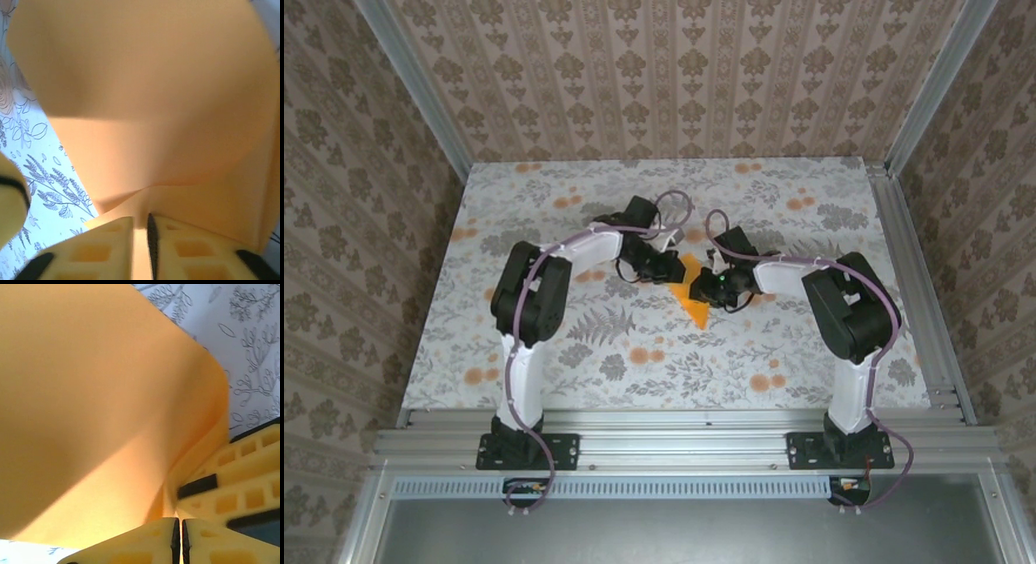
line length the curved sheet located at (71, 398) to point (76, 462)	2.4 cm
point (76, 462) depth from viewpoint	10.9 cm
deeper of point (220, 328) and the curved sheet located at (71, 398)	point (220, 328)
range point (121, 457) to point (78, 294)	6.2 cm
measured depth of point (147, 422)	12.3 cm
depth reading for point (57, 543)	11.0 cm
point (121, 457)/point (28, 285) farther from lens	point (121, 457)
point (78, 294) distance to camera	9.9 cm
